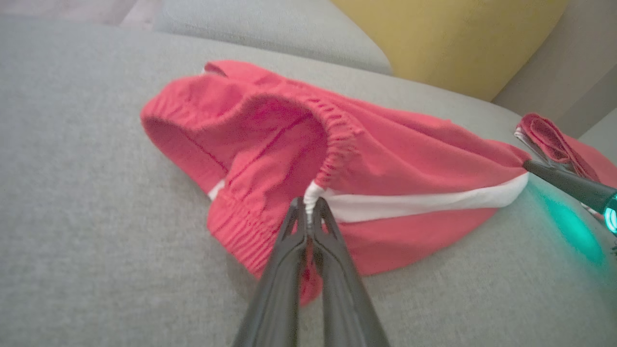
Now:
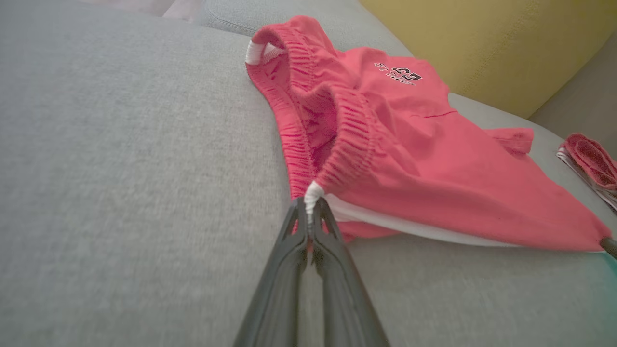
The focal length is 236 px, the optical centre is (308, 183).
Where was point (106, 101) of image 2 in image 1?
[56, 121]
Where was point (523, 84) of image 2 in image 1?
[483, 68]
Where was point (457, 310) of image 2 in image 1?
[409, 290]
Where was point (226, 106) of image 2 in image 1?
hidden
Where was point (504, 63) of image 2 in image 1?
[464, 50]
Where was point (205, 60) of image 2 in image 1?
[159, 70]
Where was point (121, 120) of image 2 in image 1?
[73, 139]
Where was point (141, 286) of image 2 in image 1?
[100, 300]
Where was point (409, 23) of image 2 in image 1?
[373, 15]
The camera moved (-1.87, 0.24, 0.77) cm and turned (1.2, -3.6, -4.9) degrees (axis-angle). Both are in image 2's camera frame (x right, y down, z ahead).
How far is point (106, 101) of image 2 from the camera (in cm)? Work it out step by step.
Match in image 1: (56, 121)
Lens distortion: too large to triangulate
Estimated depth ≈ 14.3 cm
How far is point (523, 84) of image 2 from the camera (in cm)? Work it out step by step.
Match in image 1: (483, 68)
Lens distortion: too large to triangulate
Estimated depth ≈ 54.2 cm
